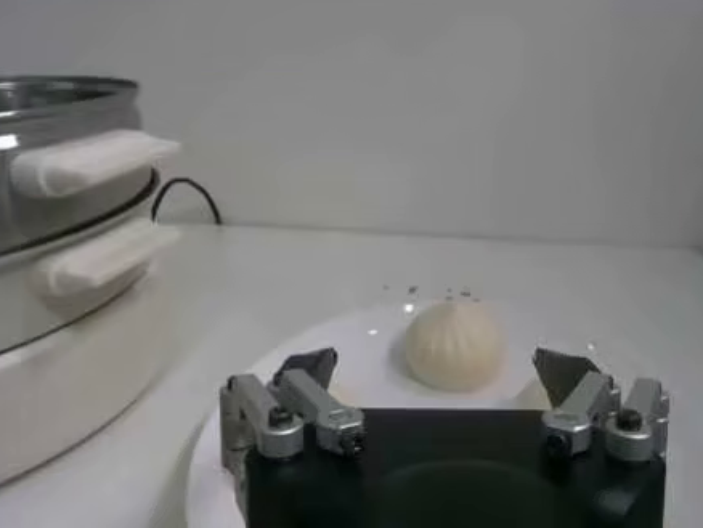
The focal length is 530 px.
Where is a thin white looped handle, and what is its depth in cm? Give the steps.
Pixel: (55, 172)
Opposite edges: (13, 181), (176, 142)
Size in the image = sqrt((176 - 13)^2 + (181 - 142)^2) = 168 px
Real size: about 8.8 cm
Distance from the camera = focal length * real size / size in the image = 530 * 8.8 / 168 = 27.8 cm
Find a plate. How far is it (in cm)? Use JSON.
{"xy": [371, 382], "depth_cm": 41.3}
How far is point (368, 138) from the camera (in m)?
0.658
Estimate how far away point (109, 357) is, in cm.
34.3
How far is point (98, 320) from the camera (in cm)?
33.3
